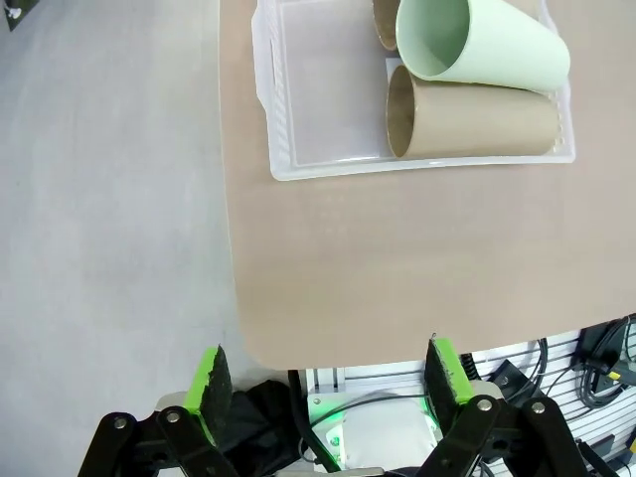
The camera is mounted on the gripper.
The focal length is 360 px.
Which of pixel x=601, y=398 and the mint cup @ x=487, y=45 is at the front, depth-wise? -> The closer one is the mint cup @ x=487, y=45.
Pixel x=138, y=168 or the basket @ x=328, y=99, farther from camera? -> Pixel x=138, y=168 is further.
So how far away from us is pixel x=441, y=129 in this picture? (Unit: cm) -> Somewhere near 26.0 centimeters.
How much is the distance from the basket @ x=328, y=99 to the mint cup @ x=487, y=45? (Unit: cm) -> Estimated: 18.1 centimeters.
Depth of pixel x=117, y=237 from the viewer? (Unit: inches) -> 48.0 inches, roughly.
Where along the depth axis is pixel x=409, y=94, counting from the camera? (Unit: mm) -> 312 millimeters or so.
